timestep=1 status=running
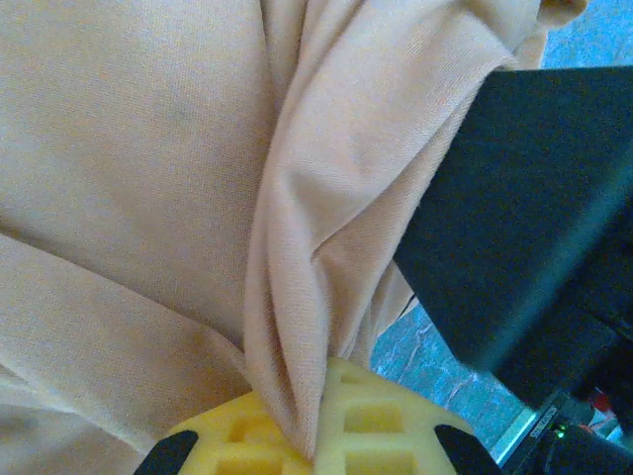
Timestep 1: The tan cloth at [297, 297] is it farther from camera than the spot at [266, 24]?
nope
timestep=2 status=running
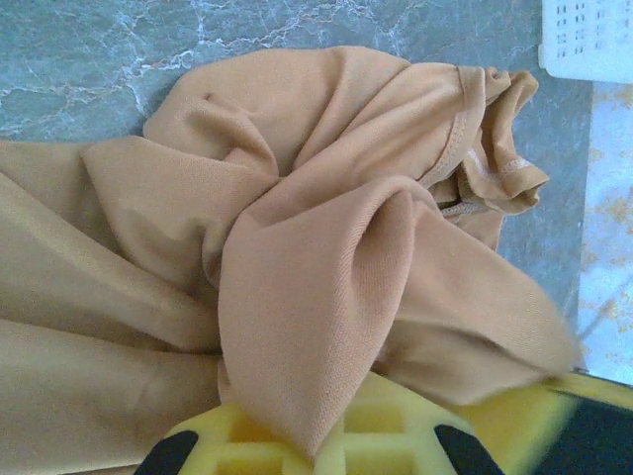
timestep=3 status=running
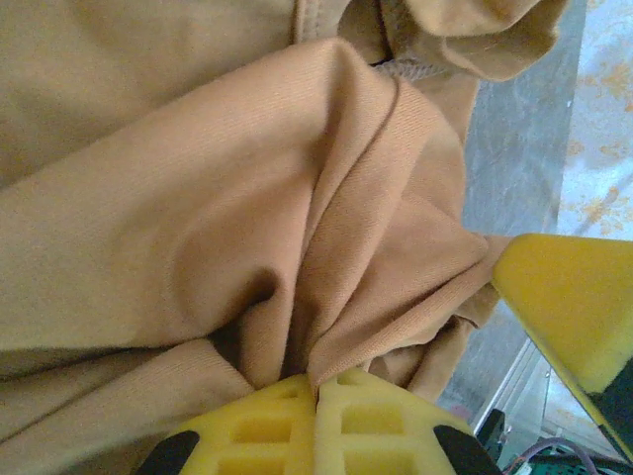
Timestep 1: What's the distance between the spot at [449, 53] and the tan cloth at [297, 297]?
That's roughly 6.0 centimeters.
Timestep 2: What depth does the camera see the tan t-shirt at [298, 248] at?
Around 9.1 centimeters.
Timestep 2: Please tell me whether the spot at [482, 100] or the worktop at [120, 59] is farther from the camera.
The spot at [482, 100], by depth.
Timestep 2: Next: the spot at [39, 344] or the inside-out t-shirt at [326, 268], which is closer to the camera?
That would be the inside-out t-shirt at [326, 268].
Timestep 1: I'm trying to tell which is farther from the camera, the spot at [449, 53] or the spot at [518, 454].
The spot at [518, 454] is further.
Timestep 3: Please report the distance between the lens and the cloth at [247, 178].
The cloth at [247, 178] sits about 7.7 centimeters away.
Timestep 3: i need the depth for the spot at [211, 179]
That's 7.2 centimeters.
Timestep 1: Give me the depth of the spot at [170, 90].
It's roughly 11.9 centimeters from the lens.
